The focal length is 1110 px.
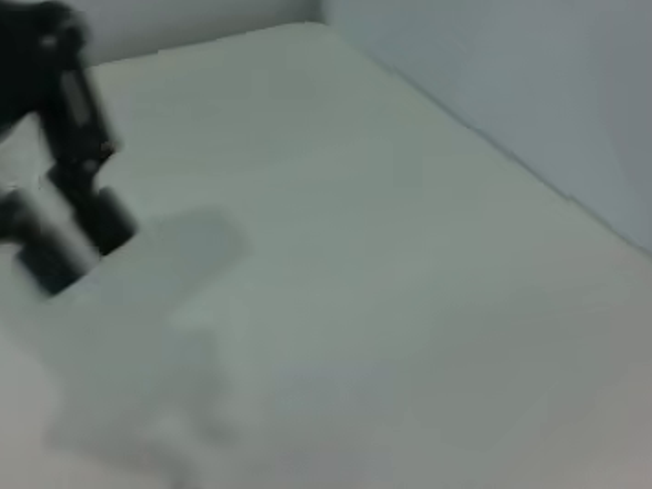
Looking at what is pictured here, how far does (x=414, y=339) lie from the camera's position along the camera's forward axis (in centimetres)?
53.9

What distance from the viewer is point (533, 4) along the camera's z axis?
605mm

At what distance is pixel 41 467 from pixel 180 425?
0.204 feet

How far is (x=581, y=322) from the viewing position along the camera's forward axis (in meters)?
0.547

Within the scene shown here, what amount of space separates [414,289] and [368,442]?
110 mm

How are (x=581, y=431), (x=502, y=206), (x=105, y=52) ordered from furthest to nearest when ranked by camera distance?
(x=105, y=52) > (x=502, y=206) > (x=581, y=431)

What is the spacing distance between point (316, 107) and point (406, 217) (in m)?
0.143

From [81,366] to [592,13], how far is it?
308 mm

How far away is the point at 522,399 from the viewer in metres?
0.504

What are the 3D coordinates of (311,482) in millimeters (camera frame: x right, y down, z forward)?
(-6, 99, 467)

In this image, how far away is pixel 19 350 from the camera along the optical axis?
53.7 cm

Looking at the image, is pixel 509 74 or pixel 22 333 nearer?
pixel 22 333

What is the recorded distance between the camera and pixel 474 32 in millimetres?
660

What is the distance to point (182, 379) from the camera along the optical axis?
0.521 metres

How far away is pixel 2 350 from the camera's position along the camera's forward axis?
1.761ft

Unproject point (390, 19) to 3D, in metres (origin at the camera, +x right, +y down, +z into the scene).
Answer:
(0.043, -0.151, 0.742)

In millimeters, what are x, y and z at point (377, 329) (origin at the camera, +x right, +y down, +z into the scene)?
(25, 42, 545)

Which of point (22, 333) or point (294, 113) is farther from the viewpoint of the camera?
point (294, 113)

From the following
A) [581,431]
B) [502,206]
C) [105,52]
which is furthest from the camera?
[105,52]

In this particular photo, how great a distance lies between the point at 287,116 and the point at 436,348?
0.244 m

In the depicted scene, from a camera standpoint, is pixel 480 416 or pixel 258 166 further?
pixel 258 166

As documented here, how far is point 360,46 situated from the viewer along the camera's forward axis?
0.789m

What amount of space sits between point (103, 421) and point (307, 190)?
8.20 inches
